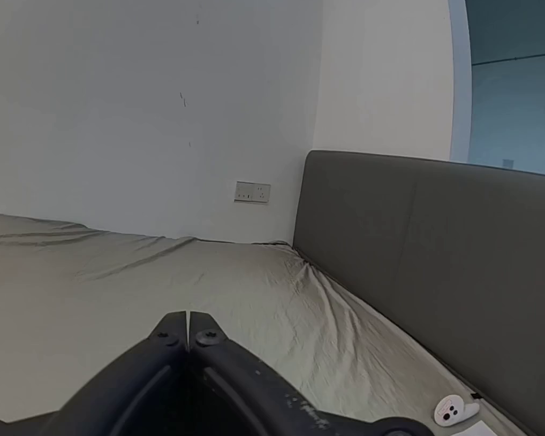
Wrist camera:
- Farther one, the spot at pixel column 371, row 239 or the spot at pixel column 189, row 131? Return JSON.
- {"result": "spot at pixel column 189, row 131"}
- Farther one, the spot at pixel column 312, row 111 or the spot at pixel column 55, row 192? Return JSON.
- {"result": "spot at pixel column 312, row 111"}
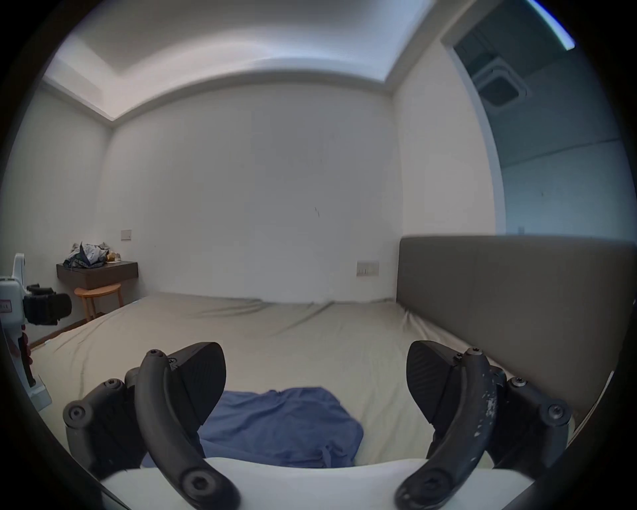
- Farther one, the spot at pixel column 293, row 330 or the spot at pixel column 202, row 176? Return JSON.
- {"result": "spot at pixel column 202, row 176"}
